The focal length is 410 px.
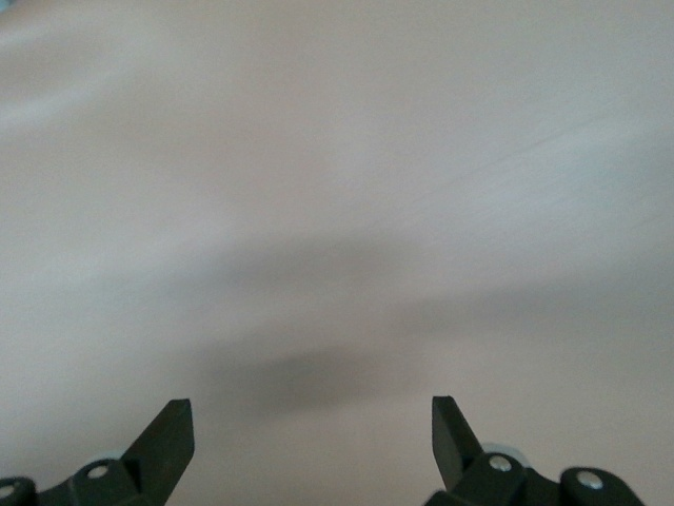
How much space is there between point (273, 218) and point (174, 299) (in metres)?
0.094

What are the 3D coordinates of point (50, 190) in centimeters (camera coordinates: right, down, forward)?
(-21.4, -4.8, 29.8)

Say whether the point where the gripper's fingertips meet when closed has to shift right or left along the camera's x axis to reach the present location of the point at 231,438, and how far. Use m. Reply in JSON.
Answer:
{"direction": "left", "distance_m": 0.068}

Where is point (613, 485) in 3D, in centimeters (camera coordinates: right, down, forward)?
(6.3, 5.3, 9.2)

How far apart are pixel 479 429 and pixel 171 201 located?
0.265 metres

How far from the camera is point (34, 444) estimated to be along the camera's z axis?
312 millimetres

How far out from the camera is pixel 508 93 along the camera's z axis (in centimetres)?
25.8

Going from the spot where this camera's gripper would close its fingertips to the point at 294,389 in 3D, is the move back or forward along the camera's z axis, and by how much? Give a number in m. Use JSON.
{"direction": "forward", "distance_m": 0.126}

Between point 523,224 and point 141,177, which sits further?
point 141,177

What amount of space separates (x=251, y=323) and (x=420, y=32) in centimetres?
22.5

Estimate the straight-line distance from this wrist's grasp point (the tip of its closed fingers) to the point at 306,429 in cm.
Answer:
14.0

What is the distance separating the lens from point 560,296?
263mm

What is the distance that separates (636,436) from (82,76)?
0.448 m

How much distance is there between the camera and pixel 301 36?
268 millimetres

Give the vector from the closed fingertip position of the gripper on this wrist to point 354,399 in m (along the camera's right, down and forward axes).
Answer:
(0.021, 0.041, 0.119)

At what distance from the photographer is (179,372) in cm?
29.5

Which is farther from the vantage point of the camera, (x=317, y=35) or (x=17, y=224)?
(x=17, y=224)

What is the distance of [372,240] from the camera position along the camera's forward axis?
0.275 meters

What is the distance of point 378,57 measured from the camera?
26.5cm

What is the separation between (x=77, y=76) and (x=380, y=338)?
11.15 inches

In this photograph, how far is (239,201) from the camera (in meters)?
0.282

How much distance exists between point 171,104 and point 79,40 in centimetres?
8.1

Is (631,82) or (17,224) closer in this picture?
(631,82)

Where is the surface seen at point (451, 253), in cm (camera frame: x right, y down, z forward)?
(7.4, -0.1, 27.0)

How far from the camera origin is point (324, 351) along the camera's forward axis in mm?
285
